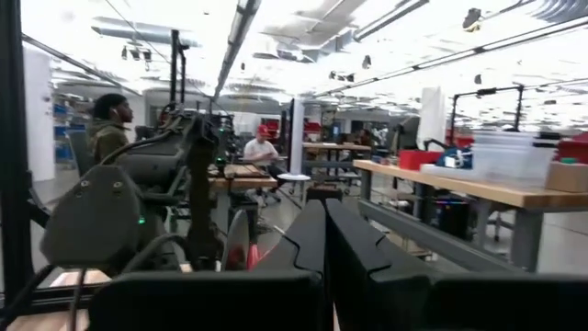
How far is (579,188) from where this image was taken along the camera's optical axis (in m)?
1.145

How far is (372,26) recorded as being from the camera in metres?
4.304

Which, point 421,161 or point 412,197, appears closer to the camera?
point 421,161

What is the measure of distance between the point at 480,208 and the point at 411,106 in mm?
3017

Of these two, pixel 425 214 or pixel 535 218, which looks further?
pixel 425 214

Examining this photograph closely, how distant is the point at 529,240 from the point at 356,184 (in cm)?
421.8

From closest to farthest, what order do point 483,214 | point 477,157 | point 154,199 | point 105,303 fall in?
1. point 105,303
2. point 154,199
3. point 477,157
4. point 483,214

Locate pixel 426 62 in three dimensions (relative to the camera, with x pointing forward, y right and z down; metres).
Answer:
(5.185, 2.355, -1.750)

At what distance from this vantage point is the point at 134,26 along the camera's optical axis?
4544 mm

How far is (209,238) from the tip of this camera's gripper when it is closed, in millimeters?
605

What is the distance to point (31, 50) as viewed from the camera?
4.353 m

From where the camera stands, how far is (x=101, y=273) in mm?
752

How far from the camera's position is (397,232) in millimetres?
1805

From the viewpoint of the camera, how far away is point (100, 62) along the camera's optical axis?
4.875 metres

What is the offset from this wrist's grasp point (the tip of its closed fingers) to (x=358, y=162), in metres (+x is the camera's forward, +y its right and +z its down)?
(2.046, 0.468, -0.021)

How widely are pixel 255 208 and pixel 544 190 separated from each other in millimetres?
2150

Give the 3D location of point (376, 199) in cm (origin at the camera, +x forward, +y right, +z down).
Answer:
(228.8, 64.3, 28.0)

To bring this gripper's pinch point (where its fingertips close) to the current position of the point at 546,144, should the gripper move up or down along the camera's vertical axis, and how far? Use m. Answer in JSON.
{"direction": "up", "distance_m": 0.084}

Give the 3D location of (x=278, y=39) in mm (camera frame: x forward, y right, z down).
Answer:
(5180, -244, -2144)

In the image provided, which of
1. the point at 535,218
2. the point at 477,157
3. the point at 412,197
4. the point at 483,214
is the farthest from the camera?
the point at 483,214

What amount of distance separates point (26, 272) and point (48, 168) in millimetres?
5259

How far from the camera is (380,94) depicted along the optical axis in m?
5.641

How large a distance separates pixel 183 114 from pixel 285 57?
5.078 metres

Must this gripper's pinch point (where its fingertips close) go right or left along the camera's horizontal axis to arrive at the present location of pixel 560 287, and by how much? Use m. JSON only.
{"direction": "right", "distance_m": 0.022}

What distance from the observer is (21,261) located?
0.586 m

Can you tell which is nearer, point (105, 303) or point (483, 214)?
point (105, 303)

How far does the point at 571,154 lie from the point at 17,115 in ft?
6.049
